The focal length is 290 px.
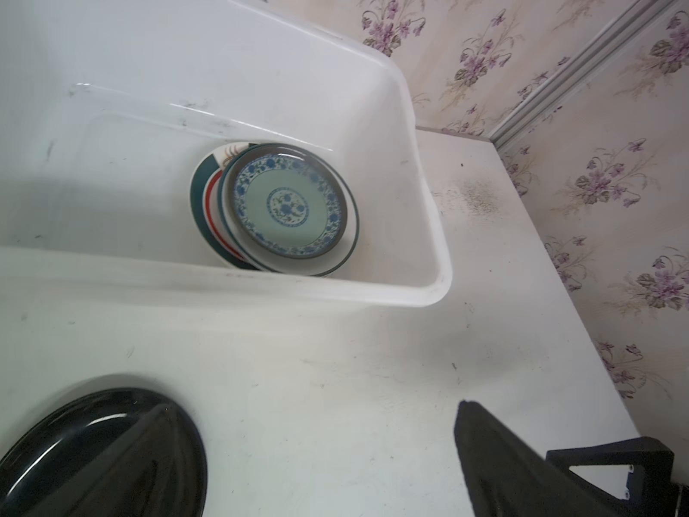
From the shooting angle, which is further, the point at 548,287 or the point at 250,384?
the point at 548,287

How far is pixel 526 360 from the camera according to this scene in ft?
1.617

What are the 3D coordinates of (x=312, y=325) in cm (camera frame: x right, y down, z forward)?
(-4.0, 7.6, 35.1)

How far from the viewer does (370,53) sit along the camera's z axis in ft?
1.216

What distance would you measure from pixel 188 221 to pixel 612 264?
785mm

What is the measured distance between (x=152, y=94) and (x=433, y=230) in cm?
38.1

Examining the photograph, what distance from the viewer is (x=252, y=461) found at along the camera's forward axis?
0.270 m

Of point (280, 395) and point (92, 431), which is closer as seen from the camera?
point (92, 431)

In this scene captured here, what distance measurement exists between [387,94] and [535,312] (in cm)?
43.7

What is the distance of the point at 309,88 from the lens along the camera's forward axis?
0.391 meters

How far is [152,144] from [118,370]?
252 mm

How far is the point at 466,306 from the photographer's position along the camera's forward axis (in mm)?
481

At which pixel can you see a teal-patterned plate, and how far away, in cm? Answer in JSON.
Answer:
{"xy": [288, 206], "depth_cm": 37.0}

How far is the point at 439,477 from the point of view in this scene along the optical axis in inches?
13.83

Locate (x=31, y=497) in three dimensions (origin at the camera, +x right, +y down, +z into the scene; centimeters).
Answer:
(-23.1, 16.5, 19.4)

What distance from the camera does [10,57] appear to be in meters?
0.234

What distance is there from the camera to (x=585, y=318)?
674mm

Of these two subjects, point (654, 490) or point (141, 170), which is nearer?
point (654, 490)
